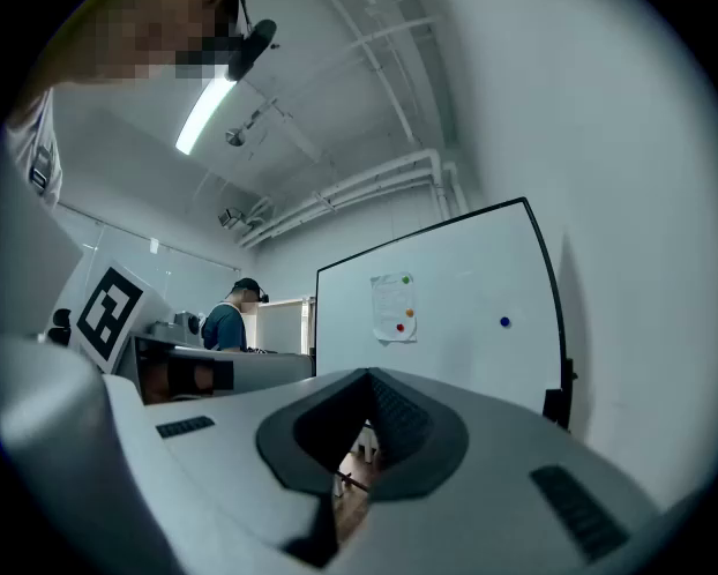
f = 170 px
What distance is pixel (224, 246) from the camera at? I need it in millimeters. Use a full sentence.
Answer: From the lens, pixel (224, 246) is about 2665 millimeters away.
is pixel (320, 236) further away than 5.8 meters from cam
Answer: no
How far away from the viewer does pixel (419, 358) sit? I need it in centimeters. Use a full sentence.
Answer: The camera sees pixel (419, 358) at a depth of 62.1 centimeters.
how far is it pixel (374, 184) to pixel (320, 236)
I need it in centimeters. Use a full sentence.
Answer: The 3D distance between pixel (374, 184) and pixel (320, 236) comes to 102.9 centimeters.
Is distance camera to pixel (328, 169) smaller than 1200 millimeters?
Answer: no
